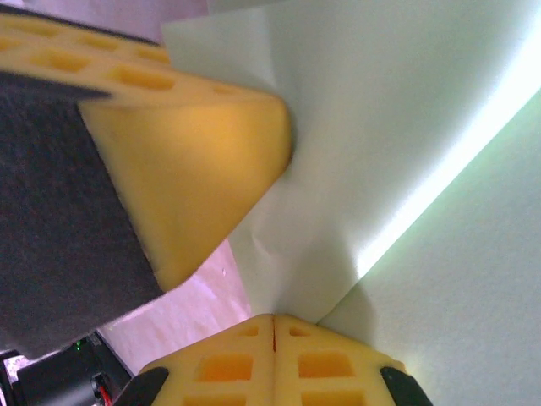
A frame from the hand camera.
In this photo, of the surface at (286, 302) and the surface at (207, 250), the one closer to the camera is the surface at (207, 250).
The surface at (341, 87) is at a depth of 6 centimeters.
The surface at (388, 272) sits 6 centimeters from the camera.
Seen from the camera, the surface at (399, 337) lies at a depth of 7 centimeters.
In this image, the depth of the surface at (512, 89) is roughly 4 centimeters.
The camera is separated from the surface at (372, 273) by 7 centimeters.
